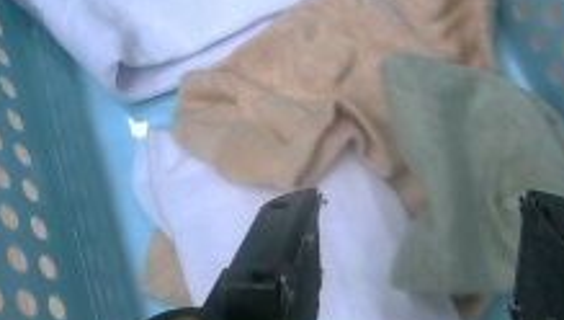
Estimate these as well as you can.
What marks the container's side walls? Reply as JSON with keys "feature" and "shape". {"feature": "holes", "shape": "round"}
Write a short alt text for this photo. A robot gripper reaches toward white, tan and green fabric items in a blue-green basket.
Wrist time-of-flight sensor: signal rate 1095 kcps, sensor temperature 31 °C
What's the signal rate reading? 1095 kcps
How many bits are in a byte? Eight bits
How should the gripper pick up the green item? Pinch a fold gently and lift
Tell me how far it is between the tan sock at x=307, y=96 and the basket at x=14, y=158. [cm] Just the number. 11
